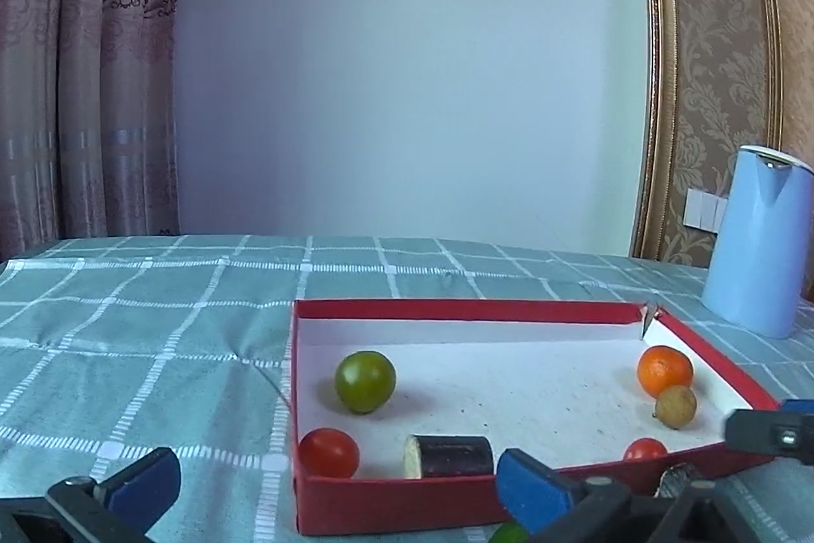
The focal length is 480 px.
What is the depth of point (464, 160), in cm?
108.6
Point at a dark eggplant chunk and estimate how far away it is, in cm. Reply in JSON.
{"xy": [448, 457], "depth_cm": 18.7}
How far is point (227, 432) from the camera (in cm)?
25.0
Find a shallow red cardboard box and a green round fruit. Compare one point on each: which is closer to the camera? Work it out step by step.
Shallow red cardboard box: pixel (392, 501), depth ≈ 17.8 cm
Green round fruit: pixel (364, 381), depth ≈ 26.0 cm
Compare the depths: 17.8 < 26.0
Answer: shallow red cardboard box
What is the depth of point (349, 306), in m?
0.345
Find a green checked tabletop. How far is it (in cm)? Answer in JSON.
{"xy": [95, 339], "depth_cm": 33.9}
